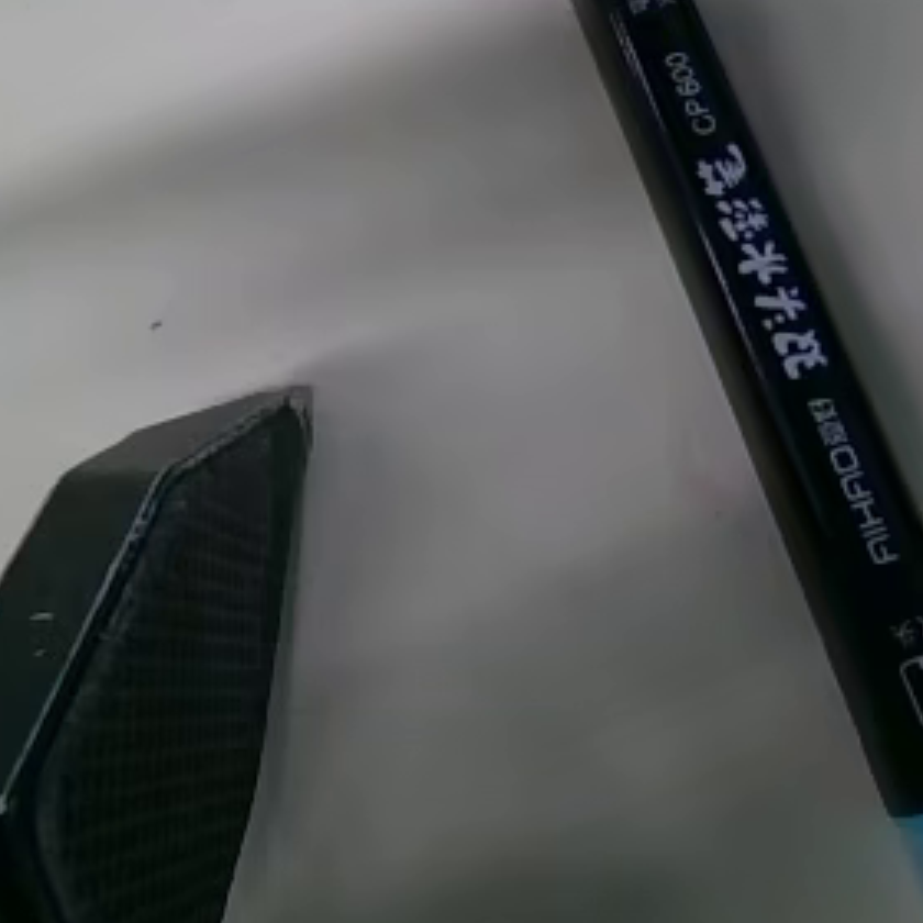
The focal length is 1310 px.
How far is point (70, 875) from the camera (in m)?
0.061
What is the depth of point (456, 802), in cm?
10.1
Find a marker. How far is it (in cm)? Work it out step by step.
Position in the image: (773, 298)
Edge pixels: (761, 486), (883, 435)
Apparent span = √((883 - 761)² + (486 - 435)²) = 132 px
Real span ≈ 1.1 cm
Distance from the camera = focal length × real span / apparent span = 1310 × 1.1 / 132 = 10.9 cm
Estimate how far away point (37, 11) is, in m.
0.122
